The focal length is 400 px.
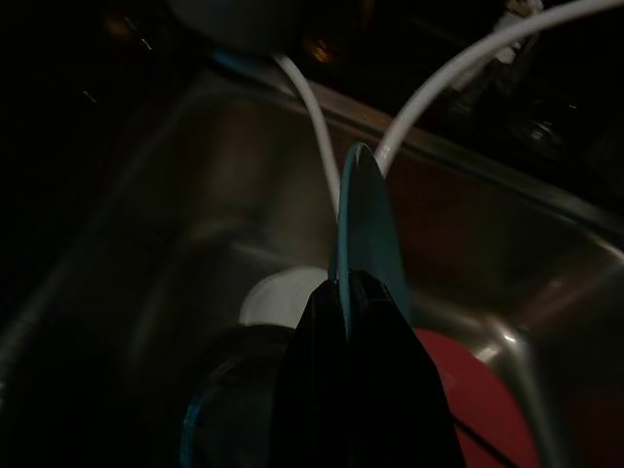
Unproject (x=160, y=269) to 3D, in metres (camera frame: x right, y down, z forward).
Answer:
(-0.134, 0.036, 0.351)

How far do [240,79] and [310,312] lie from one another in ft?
0.916

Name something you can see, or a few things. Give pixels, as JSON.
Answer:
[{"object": "red plate", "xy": [477, 391]}, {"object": "teal plate", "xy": [363, 219]}]

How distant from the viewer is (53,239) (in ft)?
0.662

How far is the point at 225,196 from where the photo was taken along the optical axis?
0.385m

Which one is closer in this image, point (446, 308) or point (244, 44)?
point (244, 44)

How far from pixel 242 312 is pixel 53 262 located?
0.678ft

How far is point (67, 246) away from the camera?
0.698 ft

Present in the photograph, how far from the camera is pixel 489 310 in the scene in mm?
461

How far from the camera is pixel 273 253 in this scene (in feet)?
1.382

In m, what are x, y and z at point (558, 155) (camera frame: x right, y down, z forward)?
(0.267, -0.080, 0.428)

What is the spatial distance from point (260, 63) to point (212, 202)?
13.5 centimetres

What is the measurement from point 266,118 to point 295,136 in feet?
0.097

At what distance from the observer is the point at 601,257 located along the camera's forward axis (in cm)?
39.0

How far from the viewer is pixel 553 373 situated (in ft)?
1.414

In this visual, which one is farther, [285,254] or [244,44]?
[285,254]

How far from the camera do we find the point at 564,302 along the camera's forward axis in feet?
1.399
